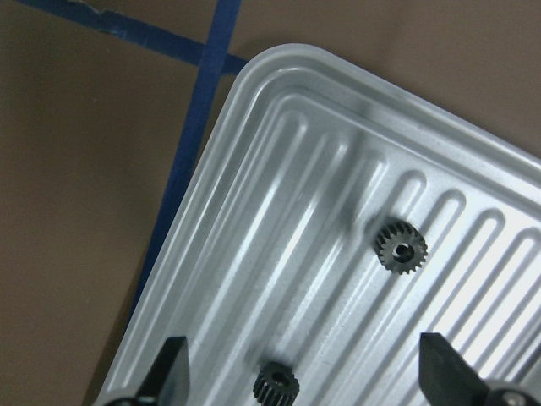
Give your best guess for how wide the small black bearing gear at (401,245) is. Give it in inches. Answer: 0.8 inches
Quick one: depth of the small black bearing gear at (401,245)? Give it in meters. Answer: 0.176 meters
